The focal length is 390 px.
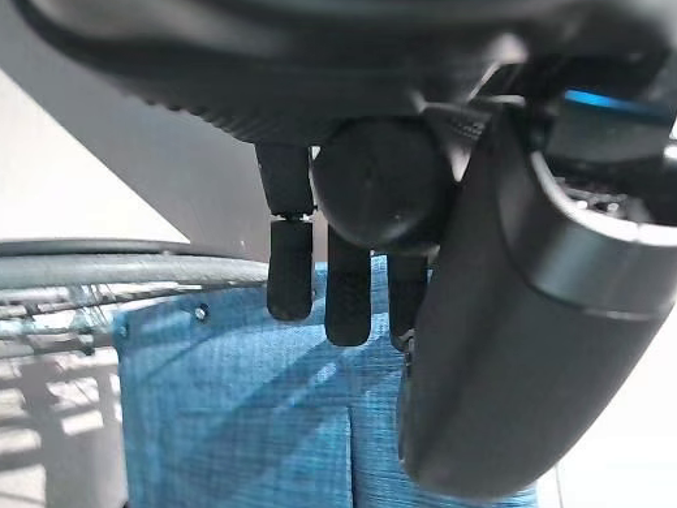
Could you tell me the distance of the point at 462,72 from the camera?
5.1cm

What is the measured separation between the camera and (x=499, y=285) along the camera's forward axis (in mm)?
54

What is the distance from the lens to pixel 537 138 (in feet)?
0.170

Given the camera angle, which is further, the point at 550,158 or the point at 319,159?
the point at 319,159

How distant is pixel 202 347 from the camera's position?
0.261 meters

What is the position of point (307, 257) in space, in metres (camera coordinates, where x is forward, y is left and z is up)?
(0.140, 0.010, -0.001)

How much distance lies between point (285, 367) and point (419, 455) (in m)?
0.157

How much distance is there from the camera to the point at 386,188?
68mm

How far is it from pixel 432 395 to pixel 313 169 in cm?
4.8

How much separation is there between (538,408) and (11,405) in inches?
29.53

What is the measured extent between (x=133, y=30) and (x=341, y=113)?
0.090ft

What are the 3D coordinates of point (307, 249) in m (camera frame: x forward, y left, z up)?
(0.140, 0.010, 0.001)

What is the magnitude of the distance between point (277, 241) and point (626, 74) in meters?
0.109

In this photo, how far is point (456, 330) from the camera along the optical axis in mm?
64

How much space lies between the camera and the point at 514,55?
0.048 m

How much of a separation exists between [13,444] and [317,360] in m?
0.610

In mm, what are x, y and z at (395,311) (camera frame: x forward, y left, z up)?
(137, -20, -20)

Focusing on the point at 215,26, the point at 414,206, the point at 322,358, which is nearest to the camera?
the point at 215,26

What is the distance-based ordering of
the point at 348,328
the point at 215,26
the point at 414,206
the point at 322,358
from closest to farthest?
the point at 215,26 < the point at 414,206 < the point at 348,328 < the point at 322,358

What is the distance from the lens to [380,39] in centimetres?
4.7

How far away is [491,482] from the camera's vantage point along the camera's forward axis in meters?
0.073
